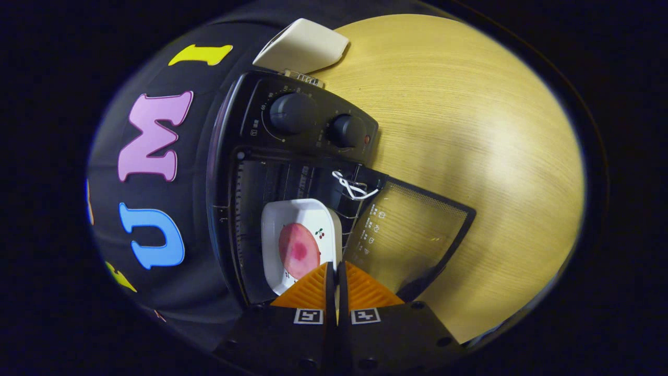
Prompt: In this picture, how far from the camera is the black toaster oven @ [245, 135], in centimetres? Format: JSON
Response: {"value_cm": 10.3}

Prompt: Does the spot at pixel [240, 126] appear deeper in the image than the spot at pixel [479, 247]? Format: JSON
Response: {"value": false}

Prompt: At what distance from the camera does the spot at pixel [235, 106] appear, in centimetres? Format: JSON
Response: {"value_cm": 8.8}

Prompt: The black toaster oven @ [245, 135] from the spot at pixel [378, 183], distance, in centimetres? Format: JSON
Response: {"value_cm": 15.0}

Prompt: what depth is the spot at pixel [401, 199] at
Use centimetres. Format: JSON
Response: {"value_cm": 22.1}

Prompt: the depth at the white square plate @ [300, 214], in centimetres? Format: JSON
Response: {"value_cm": 20.0}

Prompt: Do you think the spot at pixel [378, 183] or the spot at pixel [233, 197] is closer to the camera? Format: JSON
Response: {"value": "spot at pixel [233, 197]"}

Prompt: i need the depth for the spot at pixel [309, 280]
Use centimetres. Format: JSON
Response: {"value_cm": 11.2}

